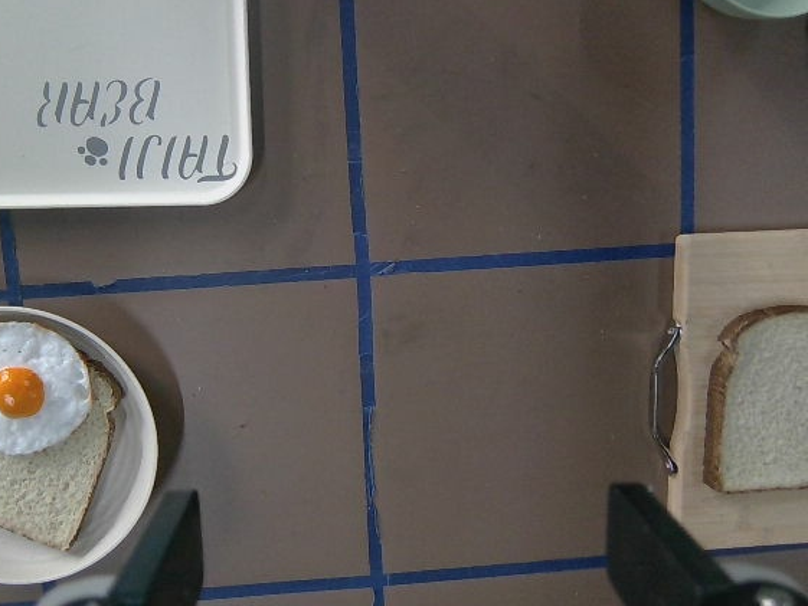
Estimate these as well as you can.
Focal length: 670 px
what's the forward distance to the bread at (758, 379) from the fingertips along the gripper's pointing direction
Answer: about 12.1 in
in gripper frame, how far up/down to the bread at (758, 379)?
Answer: 2.2 in down
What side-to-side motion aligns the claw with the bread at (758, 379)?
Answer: 10.9 in right
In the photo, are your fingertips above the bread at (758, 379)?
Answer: no
